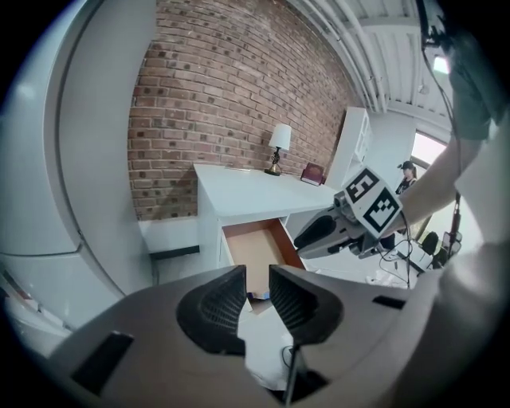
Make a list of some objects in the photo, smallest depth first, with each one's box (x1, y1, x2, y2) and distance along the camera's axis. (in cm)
- white desk: [194, 164, 336, 270]; 36.5 cm
- table lamp: [265, 124, 292, 176]; 77.6 cm
- white bookshelf: [325, 107, 372, 190]; 118.0 cm

